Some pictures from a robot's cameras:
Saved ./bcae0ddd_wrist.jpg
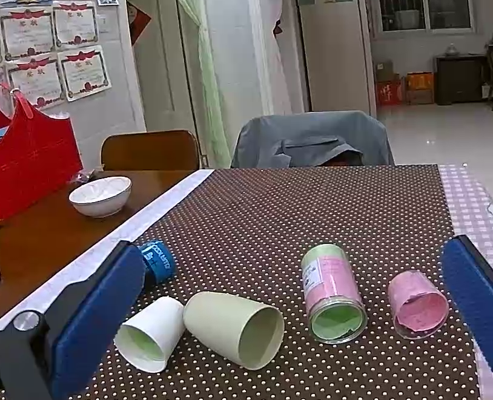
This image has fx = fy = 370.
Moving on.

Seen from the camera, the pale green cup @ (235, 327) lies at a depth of 38.2 centimetres.
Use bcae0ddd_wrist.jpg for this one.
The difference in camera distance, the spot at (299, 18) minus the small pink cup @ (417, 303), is 334.0 centimetres.
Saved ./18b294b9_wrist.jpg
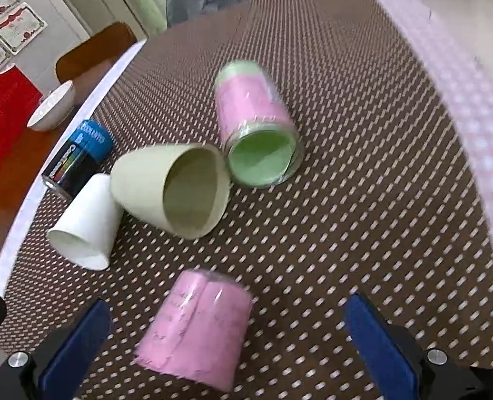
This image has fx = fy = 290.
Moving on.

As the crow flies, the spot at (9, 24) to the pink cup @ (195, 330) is 155.2 centimetres.
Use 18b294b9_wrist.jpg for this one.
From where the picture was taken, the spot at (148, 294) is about 24.8 centimetres away.
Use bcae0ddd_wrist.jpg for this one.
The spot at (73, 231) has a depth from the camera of 82.5 centimetres.
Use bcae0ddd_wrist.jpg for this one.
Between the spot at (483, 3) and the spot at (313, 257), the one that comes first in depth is the spot at (313, 257).
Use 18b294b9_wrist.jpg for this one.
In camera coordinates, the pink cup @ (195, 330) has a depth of 15.7 centimetres.
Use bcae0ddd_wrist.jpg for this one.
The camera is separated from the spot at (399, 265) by 52.9 centimetres.
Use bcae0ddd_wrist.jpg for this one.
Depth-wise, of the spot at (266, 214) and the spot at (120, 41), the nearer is the spot at (266, 214).
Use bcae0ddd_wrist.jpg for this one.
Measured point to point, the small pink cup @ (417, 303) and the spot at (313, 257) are 15.3 centimetres apart.
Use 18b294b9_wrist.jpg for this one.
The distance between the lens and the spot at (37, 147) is 60.8 centimetres.
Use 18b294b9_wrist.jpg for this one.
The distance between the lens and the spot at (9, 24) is 83.6 centimetres.
